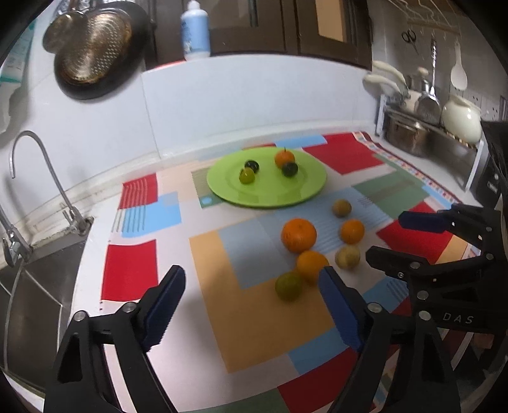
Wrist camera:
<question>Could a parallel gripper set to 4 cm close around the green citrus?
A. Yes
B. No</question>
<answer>A.</answer>
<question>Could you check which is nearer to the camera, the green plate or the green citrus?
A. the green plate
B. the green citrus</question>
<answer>B.</answer>
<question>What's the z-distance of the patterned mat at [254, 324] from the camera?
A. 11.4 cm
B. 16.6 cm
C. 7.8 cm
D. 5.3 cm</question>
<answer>B.</answer>
